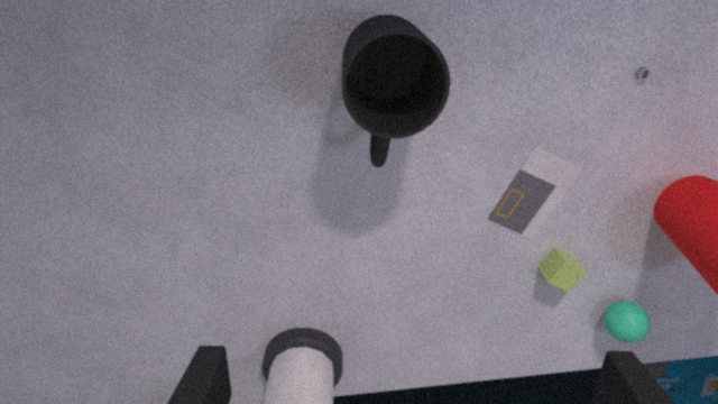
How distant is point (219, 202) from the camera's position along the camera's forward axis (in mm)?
456

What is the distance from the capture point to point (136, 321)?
0.518m

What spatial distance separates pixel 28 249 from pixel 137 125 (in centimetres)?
18.5

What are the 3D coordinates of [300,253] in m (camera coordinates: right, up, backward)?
(-0.060, -0.052, -0.484)

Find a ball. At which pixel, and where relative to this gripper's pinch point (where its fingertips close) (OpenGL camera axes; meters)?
(627, 321), offset (0.262, -0.085, -0.385)

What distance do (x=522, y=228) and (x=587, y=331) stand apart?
0.544ft

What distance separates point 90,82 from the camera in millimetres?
403

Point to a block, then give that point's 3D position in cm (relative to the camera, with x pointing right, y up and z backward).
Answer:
(561, 269), at (19.8, -6.6, -46.7)

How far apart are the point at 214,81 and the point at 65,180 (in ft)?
0.574

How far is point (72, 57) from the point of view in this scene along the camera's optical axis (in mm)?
394

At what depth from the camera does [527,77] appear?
0.410 metres

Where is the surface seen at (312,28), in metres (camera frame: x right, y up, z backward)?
(-0.038, 0.141, -0.388)

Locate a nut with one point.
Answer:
(645, 75)

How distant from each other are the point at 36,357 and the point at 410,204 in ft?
1.490

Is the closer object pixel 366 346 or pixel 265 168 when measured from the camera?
pixel 265 168

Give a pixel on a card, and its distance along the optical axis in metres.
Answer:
(534,192), 0.458 metres

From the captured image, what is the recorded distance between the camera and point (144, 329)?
523 mm

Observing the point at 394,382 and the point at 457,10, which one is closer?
the point at 457,10

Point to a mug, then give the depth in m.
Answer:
(393, 81), 0.405 m

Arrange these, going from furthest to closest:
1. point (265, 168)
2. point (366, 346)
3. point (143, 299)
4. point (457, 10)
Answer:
point (366, 346), point (143, 299), point (265, 168), point (457, 10)

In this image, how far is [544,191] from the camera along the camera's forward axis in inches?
18.02

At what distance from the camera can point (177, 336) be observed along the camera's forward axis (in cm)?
52.9
